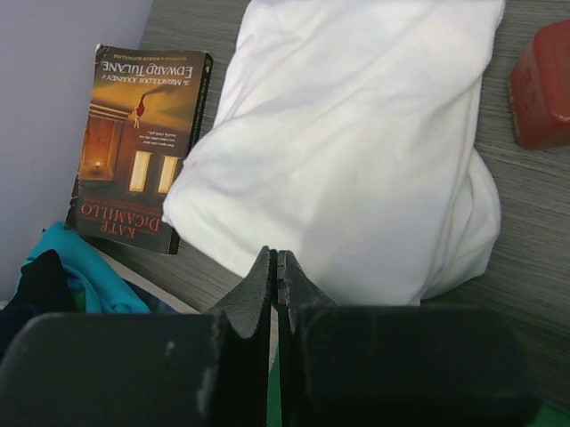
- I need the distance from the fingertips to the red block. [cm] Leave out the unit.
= 17.0
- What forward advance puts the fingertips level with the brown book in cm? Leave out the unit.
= 19.9
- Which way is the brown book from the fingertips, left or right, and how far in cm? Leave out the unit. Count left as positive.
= 14.2
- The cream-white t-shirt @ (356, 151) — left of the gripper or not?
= no
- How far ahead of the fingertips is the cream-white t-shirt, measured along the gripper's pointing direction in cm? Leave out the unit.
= 11.5
